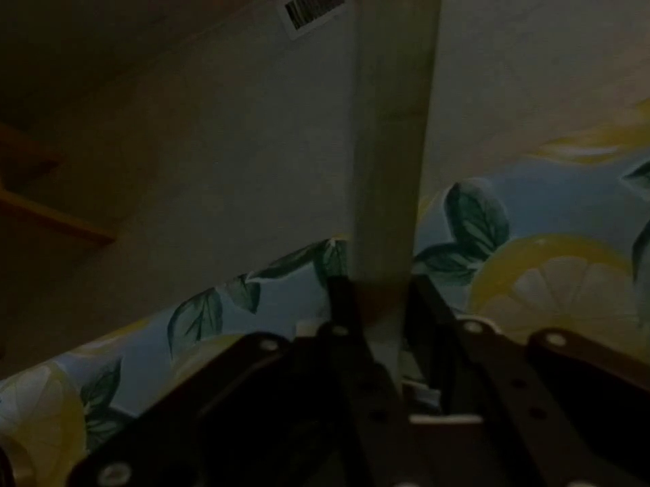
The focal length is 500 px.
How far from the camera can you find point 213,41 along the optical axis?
1363 mm

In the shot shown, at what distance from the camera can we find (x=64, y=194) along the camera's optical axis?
1.336 metres

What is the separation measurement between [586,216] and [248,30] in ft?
4.217

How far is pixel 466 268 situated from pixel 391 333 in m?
0.088

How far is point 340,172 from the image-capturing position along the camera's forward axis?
113.2cm

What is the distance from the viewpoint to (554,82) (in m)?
1.052

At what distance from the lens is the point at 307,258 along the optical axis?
26.8cm

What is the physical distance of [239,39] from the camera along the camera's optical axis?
1.340m

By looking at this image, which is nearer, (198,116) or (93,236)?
(93,236)

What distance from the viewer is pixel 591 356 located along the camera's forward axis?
0.117 meters

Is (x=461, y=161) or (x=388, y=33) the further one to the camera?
(x=461, y=161)

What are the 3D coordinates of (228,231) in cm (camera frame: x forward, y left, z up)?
(116.8, 23.0, 2.8)

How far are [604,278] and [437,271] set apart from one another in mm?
71

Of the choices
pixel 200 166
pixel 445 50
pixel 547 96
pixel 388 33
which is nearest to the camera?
pixel 388 33

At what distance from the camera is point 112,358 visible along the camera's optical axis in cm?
28.2

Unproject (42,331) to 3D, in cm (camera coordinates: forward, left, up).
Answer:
(122.7, 72.6, -22.7)

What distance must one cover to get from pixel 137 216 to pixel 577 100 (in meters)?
1.033

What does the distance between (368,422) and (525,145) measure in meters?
1.045

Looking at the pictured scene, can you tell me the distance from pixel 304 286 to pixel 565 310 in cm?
12.3

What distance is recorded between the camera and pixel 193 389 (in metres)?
0.102

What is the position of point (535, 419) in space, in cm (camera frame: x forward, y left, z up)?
(9.0, -3.7, -3.1)

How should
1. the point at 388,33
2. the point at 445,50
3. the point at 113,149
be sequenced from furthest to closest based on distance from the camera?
the point at 113,149 > the point at 445,50 > the point at 388,33

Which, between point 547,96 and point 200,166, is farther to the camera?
point 200,166
